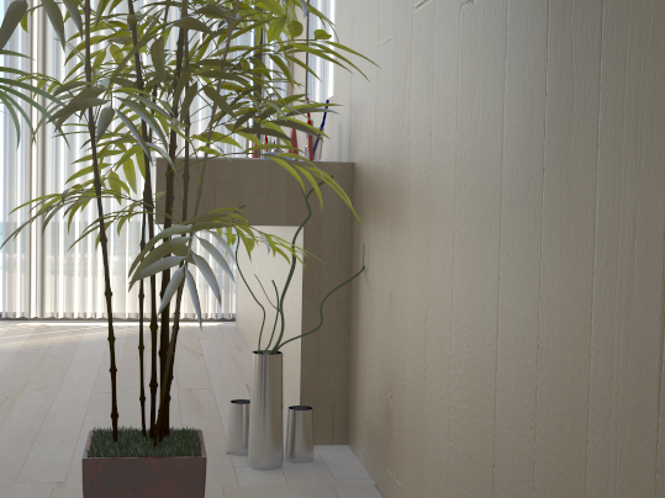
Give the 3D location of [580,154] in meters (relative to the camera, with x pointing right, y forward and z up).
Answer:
(0.31, 1.39, 0.12)

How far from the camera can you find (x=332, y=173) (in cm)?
295

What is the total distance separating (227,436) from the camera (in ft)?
9.44

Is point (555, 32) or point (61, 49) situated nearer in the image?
point (555, 32)

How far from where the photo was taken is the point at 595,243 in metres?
1.34

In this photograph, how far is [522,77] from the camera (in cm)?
161

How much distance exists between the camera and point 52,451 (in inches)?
112

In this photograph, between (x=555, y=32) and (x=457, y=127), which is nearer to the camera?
(x=555, y=32)

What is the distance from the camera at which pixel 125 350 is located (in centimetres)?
454

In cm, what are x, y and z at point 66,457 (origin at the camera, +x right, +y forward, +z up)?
(-68, 278, -54)

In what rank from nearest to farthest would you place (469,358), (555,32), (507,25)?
(555,32) < (507,25) < (469,358)

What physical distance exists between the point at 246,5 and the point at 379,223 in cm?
84

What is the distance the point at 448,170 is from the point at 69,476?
1.24 meters

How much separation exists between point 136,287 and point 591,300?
165 inches

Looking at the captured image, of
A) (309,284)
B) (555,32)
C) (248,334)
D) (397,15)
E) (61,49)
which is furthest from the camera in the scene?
(61,49)

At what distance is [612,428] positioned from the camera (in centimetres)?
129

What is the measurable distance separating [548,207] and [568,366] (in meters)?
0.22

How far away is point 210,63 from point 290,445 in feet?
4.48

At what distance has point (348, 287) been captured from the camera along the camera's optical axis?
297cm

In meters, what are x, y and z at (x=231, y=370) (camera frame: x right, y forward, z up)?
(-0.38, 4.13, -0.46)

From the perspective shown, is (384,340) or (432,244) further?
(384,340)

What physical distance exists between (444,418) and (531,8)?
79 cm

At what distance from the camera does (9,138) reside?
5222 millimetres
